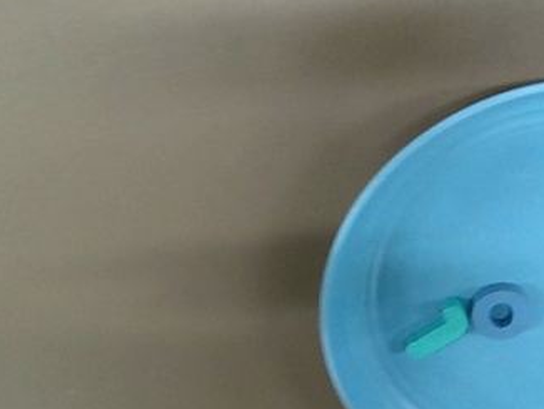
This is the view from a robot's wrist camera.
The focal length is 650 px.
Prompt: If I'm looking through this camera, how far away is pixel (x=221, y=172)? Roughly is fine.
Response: approximately 28 cm

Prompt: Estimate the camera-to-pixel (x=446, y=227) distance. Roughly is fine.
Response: approximately 26 cm

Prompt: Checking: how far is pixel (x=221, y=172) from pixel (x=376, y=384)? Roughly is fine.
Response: approximately 11 cm

